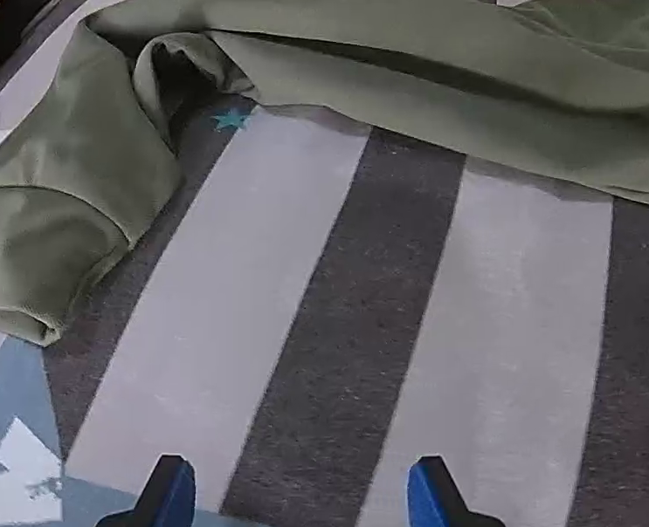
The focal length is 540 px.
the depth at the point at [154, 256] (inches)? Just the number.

7.4

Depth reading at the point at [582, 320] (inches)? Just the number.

5.8

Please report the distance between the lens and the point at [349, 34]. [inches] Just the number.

8.0

